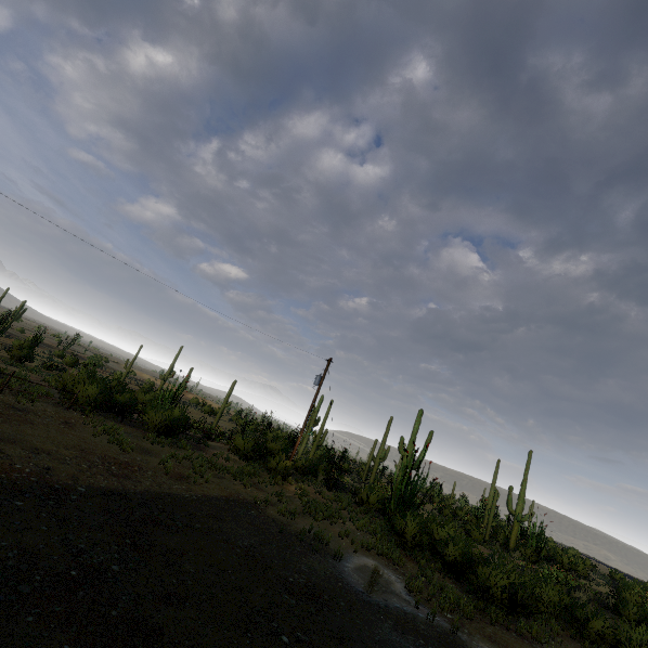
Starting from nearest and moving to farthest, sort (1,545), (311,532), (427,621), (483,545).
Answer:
1. (1,545)
2. (427,621)
3. (311,532)
4. (483,545)

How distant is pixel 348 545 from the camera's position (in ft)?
44.6

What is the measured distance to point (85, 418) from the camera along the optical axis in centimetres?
1534

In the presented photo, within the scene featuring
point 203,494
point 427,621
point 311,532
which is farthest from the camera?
point 311,532

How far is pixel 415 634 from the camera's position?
8.15 m

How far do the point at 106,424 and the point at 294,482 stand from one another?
1089 cm

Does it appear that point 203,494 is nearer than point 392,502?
Yes

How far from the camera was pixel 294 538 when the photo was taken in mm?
11608

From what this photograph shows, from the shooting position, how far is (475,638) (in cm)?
953

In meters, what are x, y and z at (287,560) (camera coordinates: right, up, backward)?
(-0.96, -6.35, -9.34)

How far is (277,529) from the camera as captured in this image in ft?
38.9

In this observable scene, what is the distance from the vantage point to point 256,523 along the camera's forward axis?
11.5 m

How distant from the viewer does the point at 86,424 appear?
14.6 metres

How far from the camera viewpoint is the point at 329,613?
741cm

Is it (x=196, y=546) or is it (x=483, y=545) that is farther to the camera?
(x=483, y=545)

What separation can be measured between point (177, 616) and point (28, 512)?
3442mm

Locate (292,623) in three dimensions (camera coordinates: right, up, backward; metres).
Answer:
(-0.57, -5.47, -6.37)

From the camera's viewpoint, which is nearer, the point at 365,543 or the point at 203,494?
the point at 203,494

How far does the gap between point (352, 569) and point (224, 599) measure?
615 centimetres

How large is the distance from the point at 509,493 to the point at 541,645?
26.6m

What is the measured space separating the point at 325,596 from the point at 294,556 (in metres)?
1.94

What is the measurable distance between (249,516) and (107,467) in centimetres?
482

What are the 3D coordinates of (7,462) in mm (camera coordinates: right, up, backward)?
(-7163, -3141, -8022)
